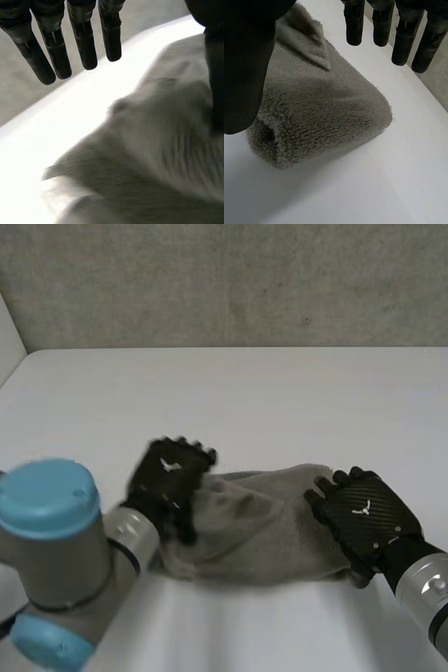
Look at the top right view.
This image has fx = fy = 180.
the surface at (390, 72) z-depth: 52.1 cm
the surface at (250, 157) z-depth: 15.2 cm
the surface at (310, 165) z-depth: 18.0 cm
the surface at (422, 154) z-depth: 32.2 cm
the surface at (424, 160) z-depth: 31.2 cm
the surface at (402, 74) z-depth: 58.5 cm
